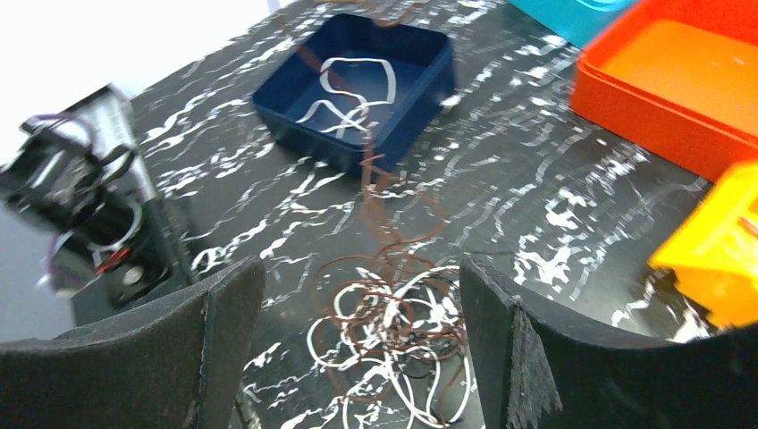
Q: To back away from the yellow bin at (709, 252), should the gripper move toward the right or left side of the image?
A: Left.
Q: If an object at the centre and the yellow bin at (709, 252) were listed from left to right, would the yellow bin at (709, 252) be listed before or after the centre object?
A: After.
